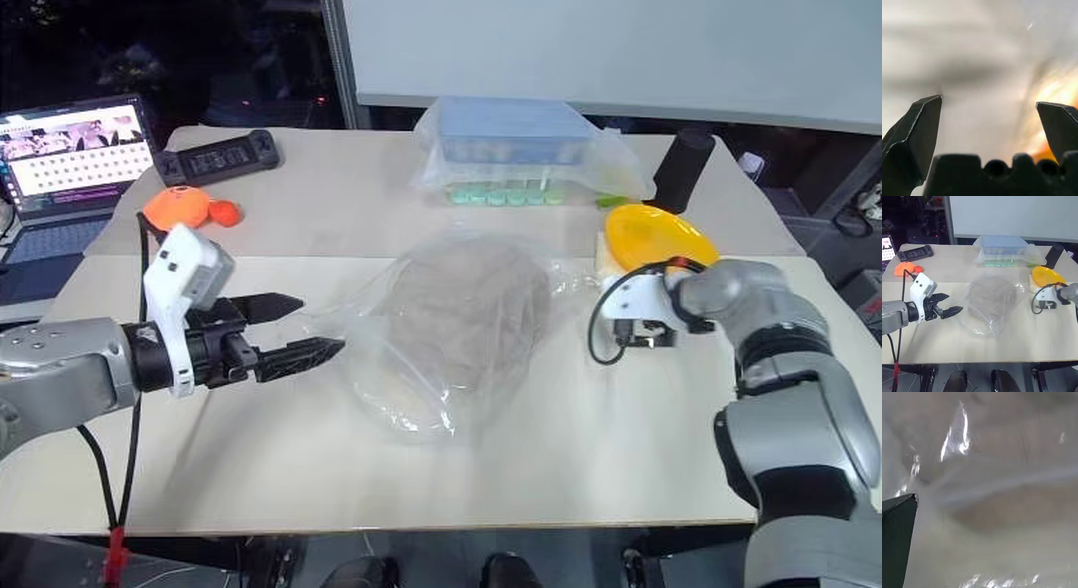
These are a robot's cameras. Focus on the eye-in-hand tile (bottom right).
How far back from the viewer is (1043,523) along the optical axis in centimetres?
25.0

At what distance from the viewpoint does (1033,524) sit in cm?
24.9

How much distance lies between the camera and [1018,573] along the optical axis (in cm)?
22.7

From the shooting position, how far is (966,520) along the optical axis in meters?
0.245

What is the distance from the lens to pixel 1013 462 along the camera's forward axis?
281 mm

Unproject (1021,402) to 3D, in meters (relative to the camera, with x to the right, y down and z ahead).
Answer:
(0.046, -0.099, 0.330)

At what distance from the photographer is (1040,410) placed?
12.85 inches

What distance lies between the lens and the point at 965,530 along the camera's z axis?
0.790 feet

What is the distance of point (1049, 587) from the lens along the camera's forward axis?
8.74 inches

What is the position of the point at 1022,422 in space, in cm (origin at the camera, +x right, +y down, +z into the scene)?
(4.6, -7.2, 31.4)

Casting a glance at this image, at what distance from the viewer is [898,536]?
0.082m

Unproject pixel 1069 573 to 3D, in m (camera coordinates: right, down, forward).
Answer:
(0.070, 0.065, 0.228)
